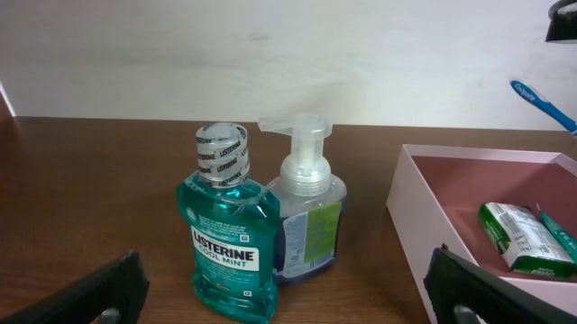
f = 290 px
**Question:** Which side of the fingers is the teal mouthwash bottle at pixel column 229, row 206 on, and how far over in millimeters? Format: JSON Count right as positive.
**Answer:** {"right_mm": -37}

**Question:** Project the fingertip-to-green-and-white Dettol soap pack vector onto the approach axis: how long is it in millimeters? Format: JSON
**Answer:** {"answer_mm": 157}

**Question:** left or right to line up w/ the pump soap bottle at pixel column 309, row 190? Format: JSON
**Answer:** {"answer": "right"}

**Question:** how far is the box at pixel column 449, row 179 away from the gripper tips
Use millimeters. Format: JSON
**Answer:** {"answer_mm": 340}

